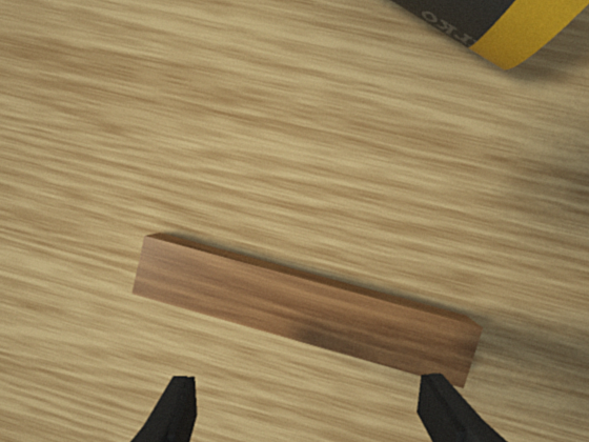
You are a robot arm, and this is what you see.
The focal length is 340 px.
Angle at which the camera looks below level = 86°
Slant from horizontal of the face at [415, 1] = 86°
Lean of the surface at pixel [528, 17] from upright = 28°
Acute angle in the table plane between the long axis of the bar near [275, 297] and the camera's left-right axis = 14°
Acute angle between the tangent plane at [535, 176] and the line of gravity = 90°
